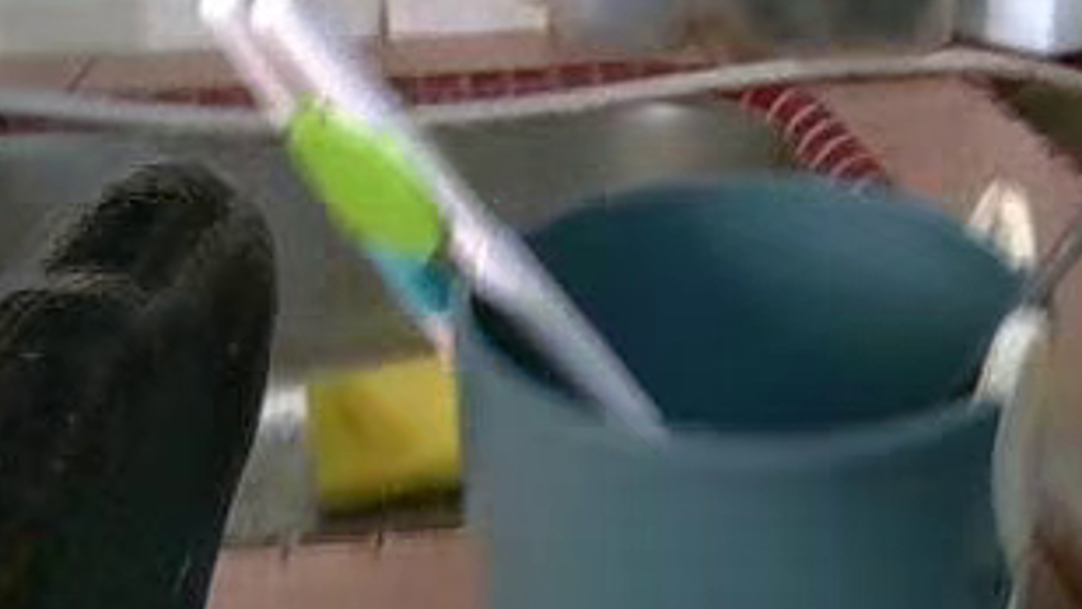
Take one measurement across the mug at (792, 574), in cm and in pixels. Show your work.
Real size: about 7.0 cm
Edges: (492, 587), (1017, 565)
Apparent size = sqrt((1017 - 492)^2 + (587 - 565)^2) = 525 px
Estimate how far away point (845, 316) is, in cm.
23.3
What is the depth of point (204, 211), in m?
0.093
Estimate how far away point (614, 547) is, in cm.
17.3
